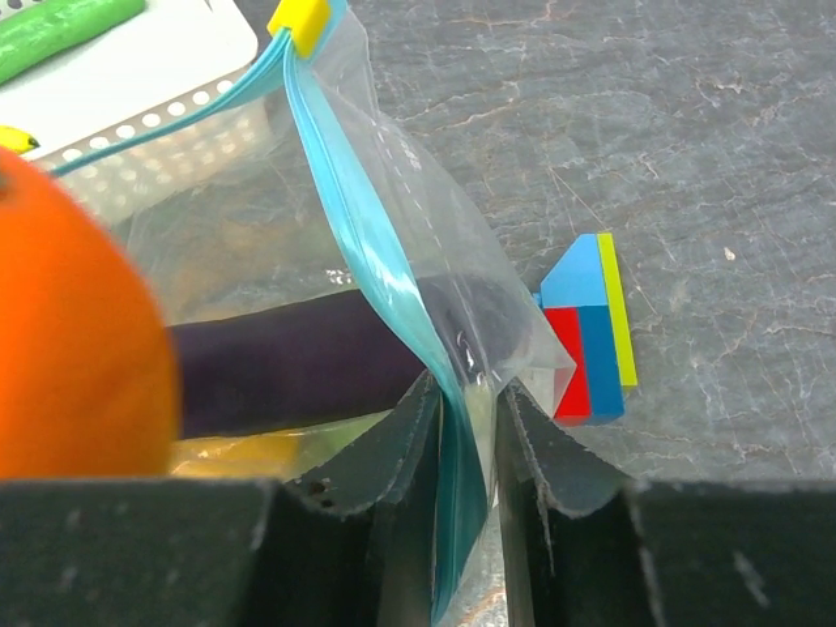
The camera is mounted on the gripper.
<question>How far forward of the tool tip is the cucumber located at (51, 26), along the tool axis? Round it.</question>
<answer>The cucumber located at (51, 26): 13 inches.</answer>
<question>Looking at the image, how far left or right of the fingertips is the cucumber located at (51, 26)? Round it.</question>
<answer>12 inches to the left, more or less.</answer>
